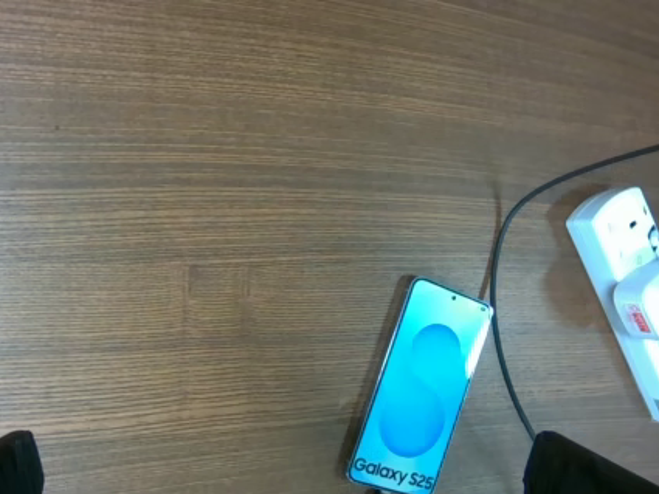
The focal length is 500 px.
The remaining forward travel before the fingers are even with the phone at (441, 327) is 230 mm.
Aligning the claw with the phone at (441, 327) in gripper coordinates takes 106 mm right and 111 mm down.
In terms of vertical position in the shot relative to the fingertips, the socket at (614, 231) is further up.
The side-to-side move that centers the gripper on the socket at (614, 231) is 244 mm right.
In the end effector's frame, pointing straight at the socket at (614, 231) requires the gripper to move down.
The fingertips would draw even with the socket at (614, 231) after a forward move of 282 mm.
